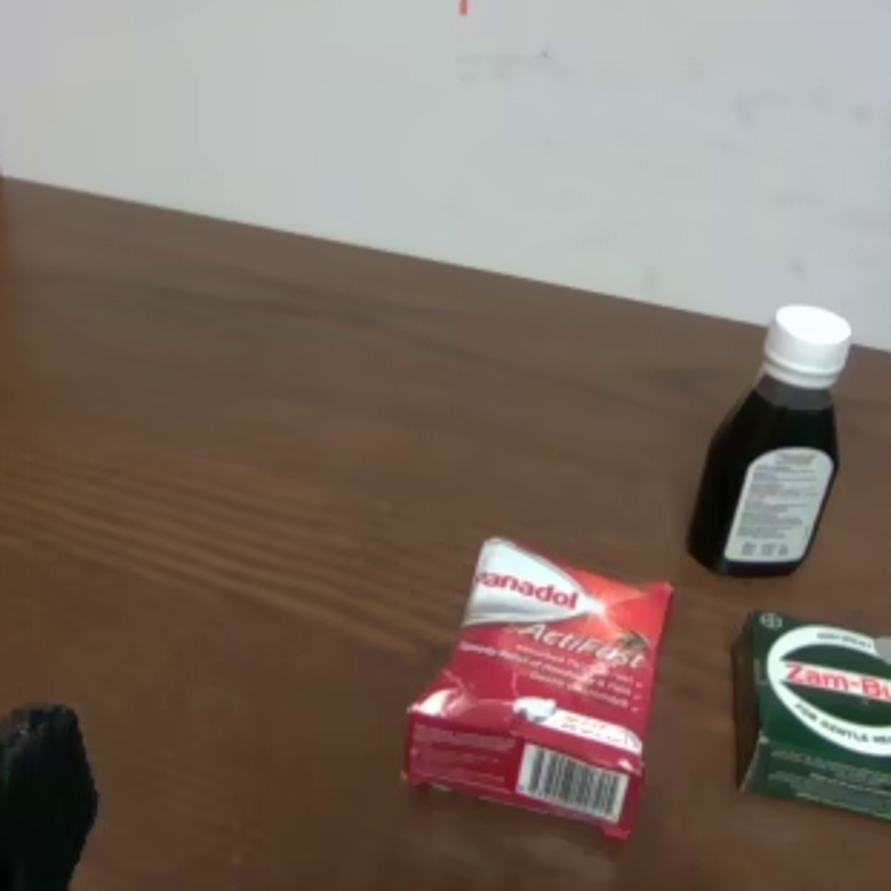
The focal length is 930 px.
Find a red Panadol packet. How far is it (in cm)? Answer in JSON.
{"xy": [531, 714], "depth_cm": 26.7}
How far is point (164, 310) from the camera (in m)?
0.545
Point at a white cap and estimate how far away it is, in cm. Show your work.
Position in the image: (809, 333)
Opposite edges: (766, 342), (845, 351)
Apparent span = sqrt((845 - 766)^2 + (351 - 342)^2) = 80 px
True span ≈ 2.8 cm
Depth = focal length * true span / apparent span = 930 * 2.8 / 80 = 32.5 cm
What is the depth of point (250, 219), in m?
0.668
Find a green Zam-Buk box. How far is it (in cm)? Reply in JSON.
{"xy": [840, 729], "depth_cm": 28.8}
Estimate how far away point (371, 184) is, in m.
0.630
